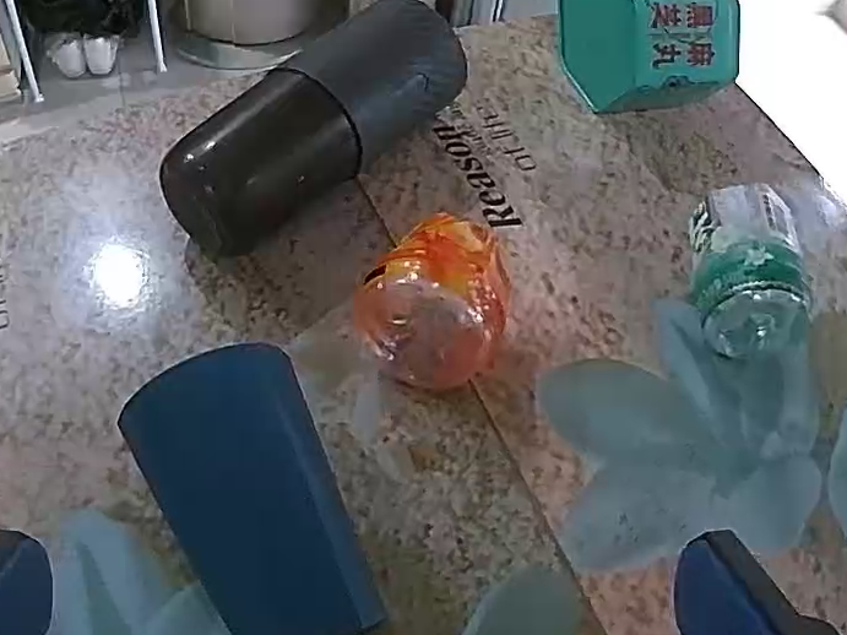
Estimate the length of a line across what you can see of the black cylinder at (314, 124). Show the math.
Actual span: about 7.2 cm
Edges: (273, 69), (353, 177)
Span in the image = sqrt((353 - 273)^2 + (177 - 69)^2) = 134 px
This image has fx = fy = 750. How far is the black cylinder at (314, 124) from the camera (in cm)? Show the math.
Depth = focal length * actual span / span in the image = 750 * 7.2 / 134 = 40.3 cm
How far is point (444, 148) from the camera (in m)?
0.46
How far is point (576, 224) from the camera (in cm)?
42.8
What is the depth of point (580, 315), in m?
0.39
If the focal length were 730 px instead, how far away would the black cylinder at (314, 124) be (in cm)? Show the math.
Depth = focal length * actual span / span in the image = 730 * 7.2 / 134 = 39.2 cm
